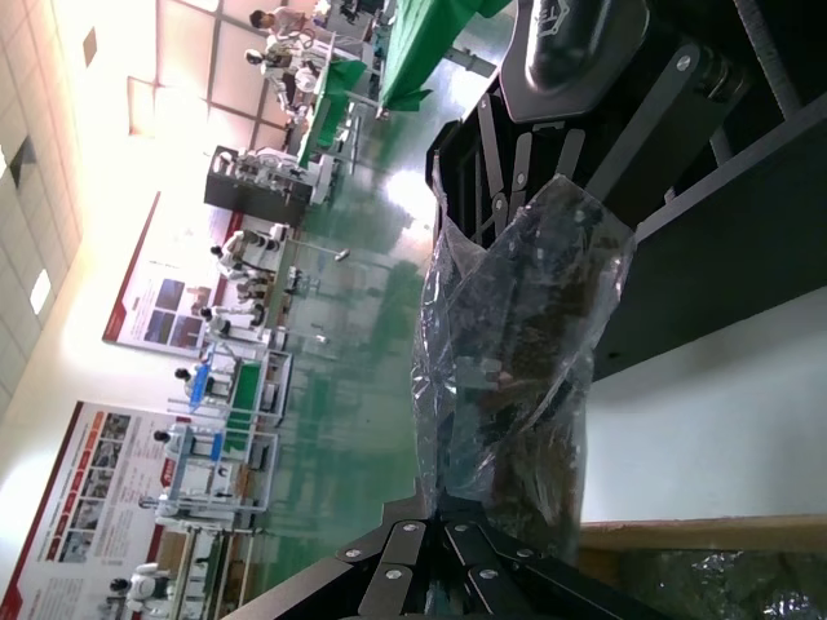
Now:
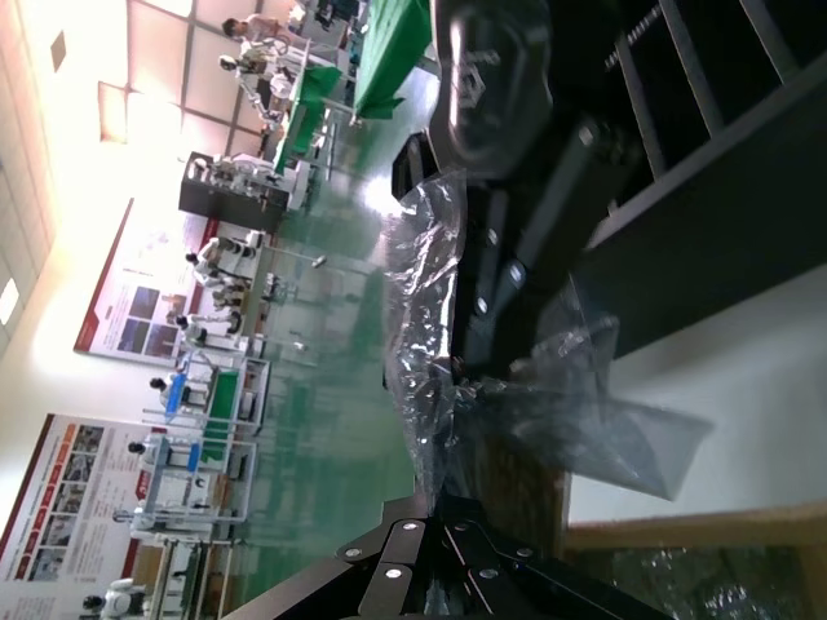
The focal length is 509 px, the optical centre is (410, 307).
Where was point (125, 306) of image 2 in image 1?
[152, 298]
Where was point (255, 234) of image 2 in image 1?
[279, 227]
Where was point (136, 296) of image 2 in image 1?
[162, 288]
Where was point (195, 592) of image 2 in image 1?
[217, 578]
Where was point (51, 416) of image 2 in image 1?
[80, 403]
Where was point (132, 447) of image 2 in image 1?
[157, 435]
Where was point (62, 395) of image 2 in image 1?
[91, 384]
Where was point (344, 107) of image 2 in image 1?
[368, 101]
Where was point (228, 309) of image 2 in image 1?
[251, 301]
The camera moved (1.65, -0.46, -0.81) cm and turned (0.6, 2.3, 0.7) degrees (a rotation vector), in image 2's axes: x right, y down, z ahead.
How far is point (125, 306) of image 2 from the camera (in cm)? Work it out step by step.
Same point in image 1: (152, 298)
Lens distortion: small
Corrected for the turn = (152, 298) rotated by (-0.6, -2.3, -0.7) degrees = (126, 307)
Shift in x = 126 − 125 = 1 px, too small to triangulate
Estimated depth ≈ 714.5 cm
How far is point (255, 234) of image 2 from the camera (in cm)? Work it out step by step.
Same point in image 1: (279, 227)
Lens distortion: small
Corrected for the turn = (279, 227) rotated by (-0.6, -2.3, -0.7) degrees = (256, 233)
Shift in x = 256 − 255 = 1 px, too small to triangulate
Estimated depth ≈ 490.5 cm
